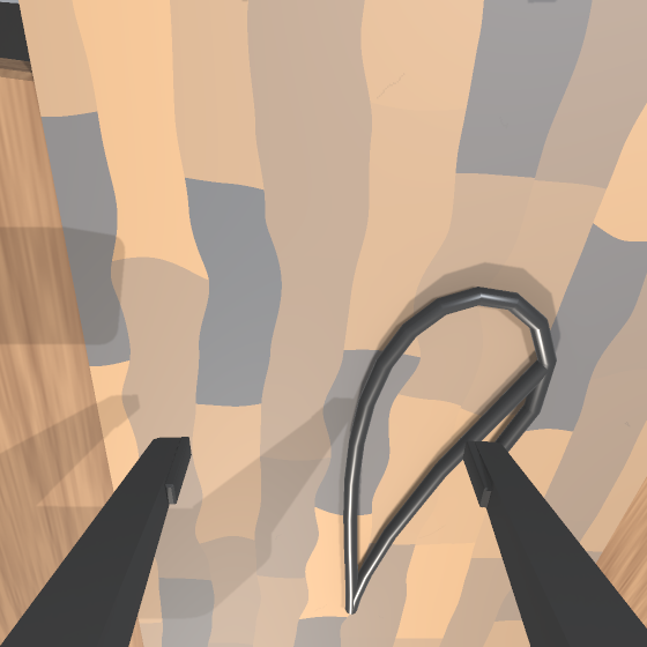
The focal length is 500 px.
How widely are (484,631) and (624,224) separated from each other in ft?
0.834

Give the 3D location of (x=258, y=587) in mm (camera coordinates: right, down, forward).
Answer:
(-35, 143, 272)

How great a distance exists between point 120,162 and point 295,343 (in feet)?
0.281

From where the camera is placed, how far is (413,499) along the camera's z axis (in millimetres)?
231

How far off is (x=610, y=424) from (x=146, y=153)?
0.698ft

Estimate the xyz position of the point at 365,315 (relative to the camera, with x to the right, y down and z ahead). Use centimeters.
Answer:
(1.6, -0.3, 18.6)

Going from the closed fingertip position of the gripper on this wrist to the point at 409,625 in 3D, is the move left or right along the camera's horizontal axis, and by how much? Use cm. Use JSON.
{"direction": "right", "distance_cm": 4.9}

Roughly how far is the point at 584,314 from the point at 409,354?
0.066 meters

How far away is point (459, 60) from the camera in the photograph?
0.471ft

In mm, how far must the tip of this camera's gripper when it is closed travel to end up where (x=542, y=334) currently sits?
99

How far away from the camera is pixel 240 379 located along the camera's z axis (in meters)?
0.200

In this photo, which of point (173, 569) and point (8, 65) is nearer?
point (8, 65)

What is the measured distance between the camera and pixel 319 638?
30.0 cm

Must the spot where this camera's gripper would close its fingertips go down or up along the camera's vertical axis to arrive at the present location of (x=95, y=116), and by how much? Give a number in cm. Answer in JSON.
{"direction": "up", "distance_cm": 9.4}

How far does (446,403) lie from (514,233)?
0.248ft

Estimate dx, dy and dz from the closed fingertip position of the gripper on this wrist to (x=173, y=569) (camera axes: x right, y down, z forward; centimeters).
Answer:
(-7.9, 9.6, 13.0)

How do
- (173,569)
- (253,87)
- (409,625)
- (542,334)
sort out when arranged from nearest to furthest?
(253,87), (542,334), (173,569), (409,625)

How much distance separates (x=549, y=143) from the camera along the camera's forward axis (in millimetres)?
156

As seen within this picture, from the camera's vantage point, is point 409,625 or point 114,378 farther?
point 409,625

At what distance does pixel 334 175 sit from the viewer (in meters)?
0.159

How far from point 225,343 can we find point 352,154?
0.084m

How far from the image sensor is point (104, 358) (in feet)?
0.634

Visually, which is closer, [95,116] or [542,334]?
[95,116]

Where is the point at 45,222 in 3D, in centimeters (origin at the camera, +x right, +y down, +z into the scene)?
(-9.3, -3.4, 16.7)

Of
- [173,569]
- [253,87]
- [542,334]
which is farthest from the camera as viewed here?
[173,569]

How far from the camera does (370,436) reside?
0.713 feet

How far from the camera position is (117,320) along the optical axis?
0.606 feet
